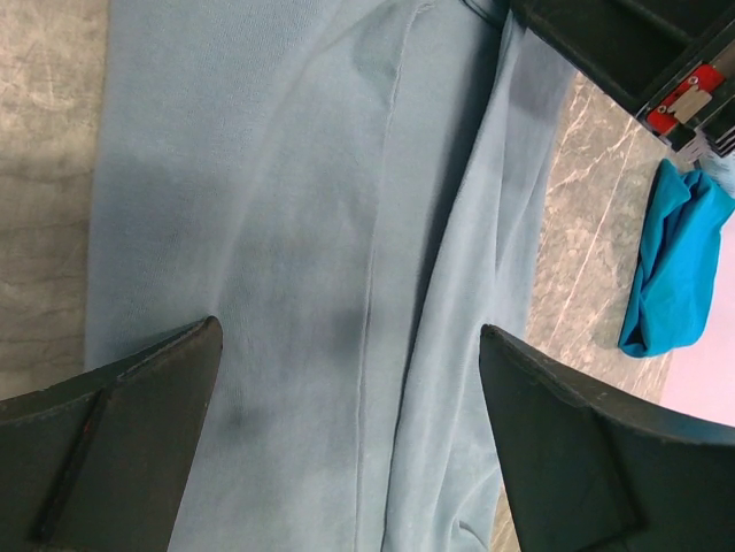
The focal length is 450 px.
Lining my fingers up with the cloth located at 690,207 takes a sideways move of 0.32 metres to the right.
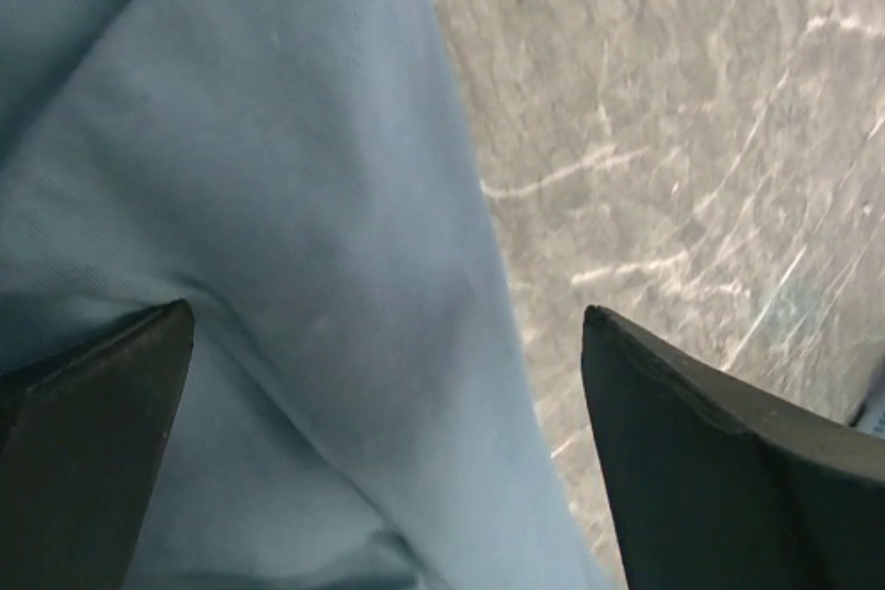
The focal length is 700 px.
Lining my fingers up with the cloth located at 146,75 takes a sideways move of 0.04 metres to the left.
